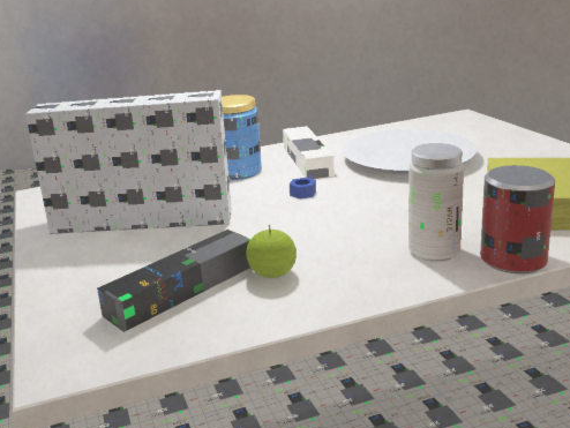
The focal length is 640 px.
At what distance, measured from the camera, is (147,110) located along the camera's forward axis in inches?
34.30

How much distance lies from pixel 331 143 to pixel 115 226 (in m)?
0.496

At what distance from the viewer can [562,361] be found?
2.041 m

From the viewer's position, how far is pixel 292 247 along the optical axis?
781 millimetres

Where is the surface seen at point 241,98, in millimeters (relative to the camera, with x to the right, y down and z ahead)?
(-75, -199, 1097)

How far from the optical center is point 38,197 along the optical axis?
42.71 inches

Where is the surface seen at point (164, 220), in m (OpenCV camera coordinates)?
(-0.179, 0.010, 0.941)

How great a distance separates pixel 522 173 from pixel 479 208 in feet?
0.616

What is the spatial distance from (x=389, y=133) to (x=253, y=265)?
0.563 m

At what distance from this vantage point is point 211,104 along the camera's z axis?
2.857 feet

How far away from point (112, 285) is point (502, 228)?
1.471ft

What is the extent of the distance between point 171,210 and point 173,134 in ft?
0.385

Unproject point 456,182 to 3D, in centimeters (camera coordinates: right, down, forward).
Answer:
(19.8, -3.8, 77.5)

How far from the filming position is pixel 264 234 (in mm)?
780

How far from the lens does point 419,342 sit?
2150 millimetres

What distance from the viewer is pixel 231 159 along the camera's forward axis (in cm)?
109.2

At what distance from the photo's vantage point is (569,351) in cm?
208.5
